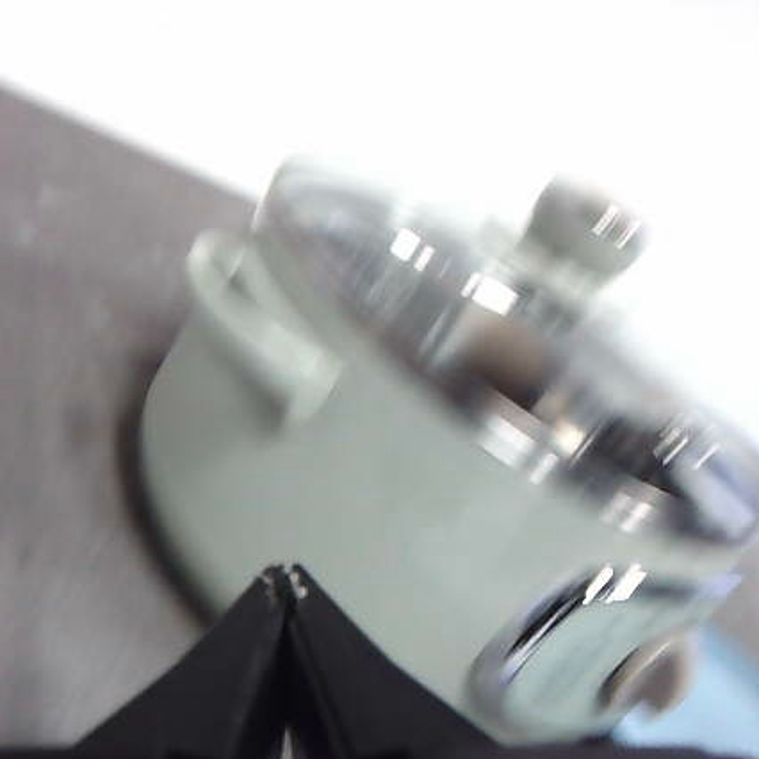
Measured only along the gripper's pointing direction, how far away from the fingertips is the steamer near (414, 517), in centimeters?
Approx. 11.3 centimeters
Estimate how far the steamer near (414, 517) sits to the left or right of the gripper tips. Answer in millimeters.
41 millimeters to the right
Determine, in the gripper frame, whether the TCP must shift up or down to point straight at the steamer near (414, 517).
Down
